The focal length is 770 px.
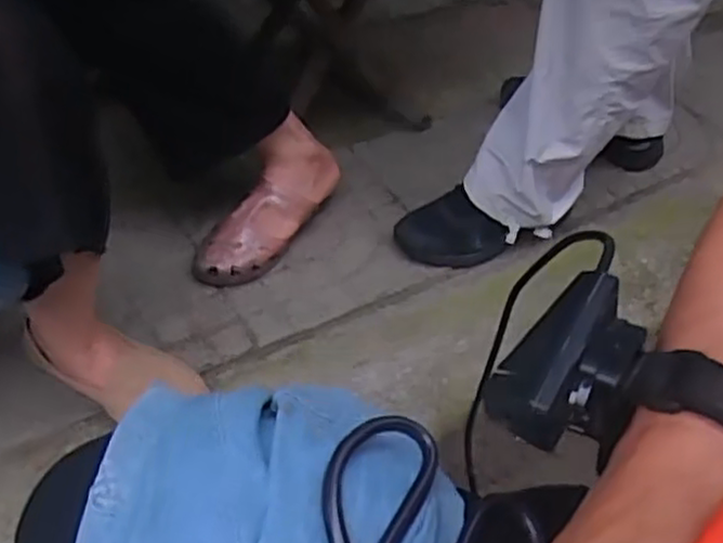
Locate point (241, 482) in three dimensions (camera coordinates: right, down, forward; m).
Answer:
(-0.057, 0.100, 0.364)

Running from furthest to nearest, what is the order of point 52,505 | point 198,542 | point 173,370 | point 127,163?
point 127,163 > point 173,370 > point 52,505 > point 198,542

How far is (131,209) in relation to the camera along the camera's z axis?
100.1cm

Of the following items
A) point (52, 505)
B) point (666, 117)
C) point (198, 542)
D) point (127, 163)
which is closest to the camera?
point (198, 542)

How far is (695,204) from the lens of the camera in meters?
1.19

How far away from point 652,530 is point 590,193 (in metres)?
0.95

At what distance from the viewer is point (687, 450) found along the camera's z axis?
0.26m

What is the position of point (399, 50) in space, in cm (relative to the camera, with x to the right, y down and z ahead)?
(6.8, -39.2, 136.3)

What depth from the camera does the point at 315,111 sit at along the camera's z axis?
1.15 meters

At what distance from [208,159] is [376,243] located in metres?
0.25

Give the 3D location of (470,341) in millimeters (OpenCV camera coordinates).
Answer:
(134, 87, 947)

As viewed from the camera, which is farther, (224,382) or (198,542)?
(224,382)

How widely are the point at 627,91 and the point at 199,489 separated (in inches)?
26.84

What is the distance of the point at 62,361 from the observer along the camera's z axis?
2.562 ft

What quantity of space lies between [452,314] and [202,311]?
30.7 centimetres

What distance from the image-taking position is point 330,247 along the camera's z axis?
1033 mm

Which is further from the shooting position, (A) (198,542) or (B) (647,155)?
(B) (647,155)

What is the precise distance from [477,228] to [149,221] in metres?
0.43

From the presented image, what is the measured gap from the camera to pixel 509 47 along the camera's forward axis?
54.88 inches

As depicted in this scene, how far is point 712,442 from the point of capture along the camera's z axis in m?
0.26

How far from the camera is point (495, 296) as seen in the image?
0.99m

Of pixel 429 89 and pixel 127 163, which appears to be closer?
pixel 127 163

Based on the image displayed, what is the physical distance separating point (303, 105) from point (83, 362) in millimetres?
526
